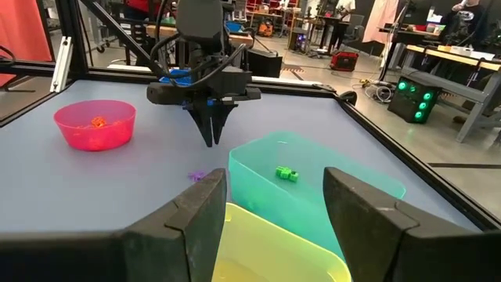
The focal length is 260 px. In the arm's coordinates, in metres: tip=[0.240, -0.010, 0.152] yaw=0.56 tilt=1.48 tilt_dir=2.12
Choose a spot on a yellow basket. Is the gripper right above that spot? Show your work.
Yellow basket: pixel (264, 254)
Going straight down, the gripper lands: below the image
Error right in the image ~ 0.020 m
Error up in the image ~ 0.073 m
Image right, in the arm's axes = (cos(yaw), sin(yaw)) = (cos(0.56), sin(0.56)) = (0.847, 0.531)
Image up, in the arm's axes = (-sin(yaw), cos(yaw)) = (-0.531, 0.847)
Move = error right * image right + error up * image up = 0.020 * (0.847, 0.531) + 0.073 * (-0.531, 0.847) = (-0.022, 0.072) m
Goal = tip + move = (0.240, -0.010) + (-0.022, 0.072) = (0.218, 0.062) m
Length of the move = sqrt((-0.022)**2 + 0.072**2) = 0.075 m
Lined up (within 0.02 m)? 0.075 >= 0.02, so no
